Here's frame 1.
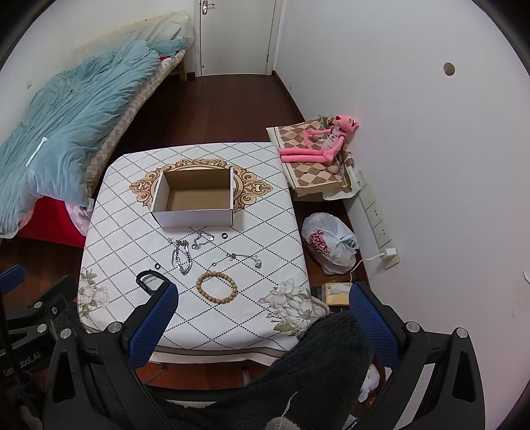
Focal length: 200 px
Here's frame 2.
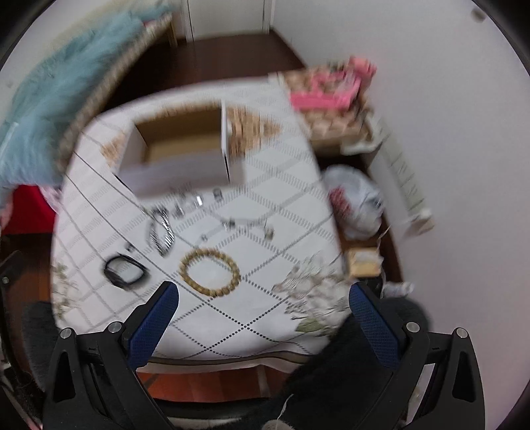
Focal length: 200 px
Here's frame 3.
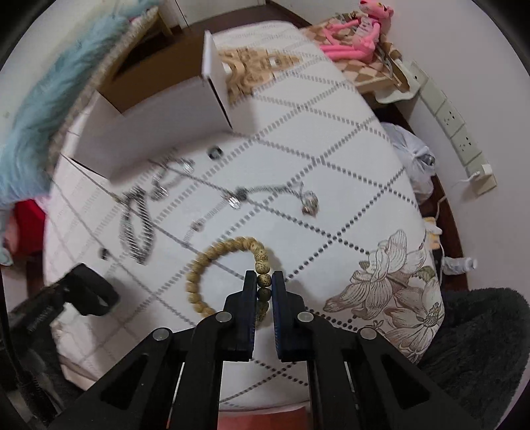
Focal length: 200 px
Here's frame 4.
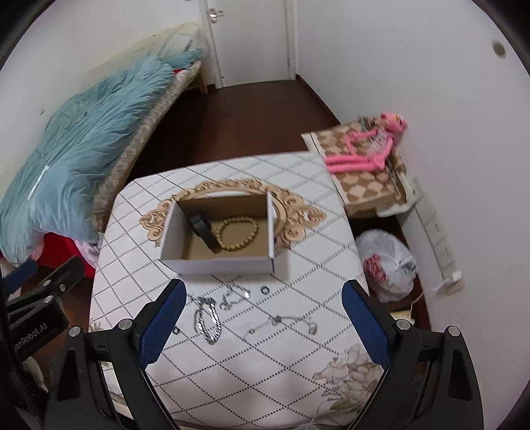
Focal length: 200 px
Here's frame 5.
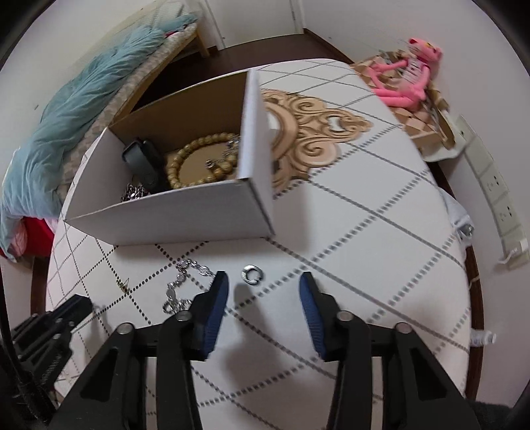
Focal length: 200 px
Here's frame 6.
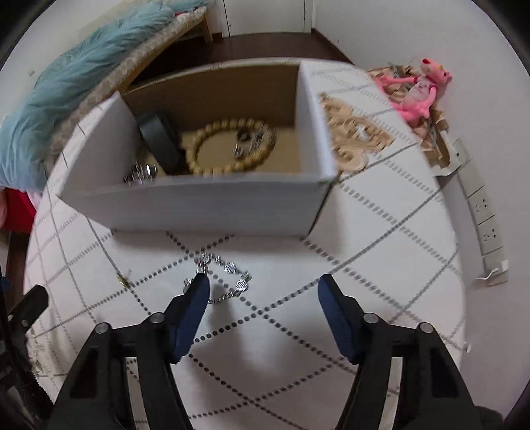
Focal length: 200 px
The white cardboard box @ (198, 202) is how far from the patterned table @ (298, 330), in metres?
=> Going straight from the patterned table @ (298, 330) to the white cardboard box @ (198, 202) covers 0.099 metres.
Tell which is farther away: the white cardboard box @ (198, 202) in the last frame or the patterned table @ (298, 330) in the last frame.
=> In terms of distance to the camera, between the white cardboard box @ (198, 202) in the last frame and the patterned table @ (298, 330) in the last frame the larger belongs to the patterned table.
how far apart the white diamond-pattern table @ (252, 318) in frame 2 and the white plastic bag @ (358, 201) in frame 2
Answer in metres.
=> The Euclidean distance from the white diamond-pattern table @ (252, 318) in frame 2 to the white plastic bag @ (358, 201) in frame 2 measures 0.535 metres.
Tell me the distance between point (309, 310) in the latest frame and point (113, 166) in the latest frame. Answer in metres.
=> In the real scene, point (309, 310) in the latest frame and point (113, 166) in the latest frame are separated by 0.205 metres, point to point.
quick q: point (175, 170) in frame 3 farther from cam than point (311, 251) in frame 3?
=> Yes
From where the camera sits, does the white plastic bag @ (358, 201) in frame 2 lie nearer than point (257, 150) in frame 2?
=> No
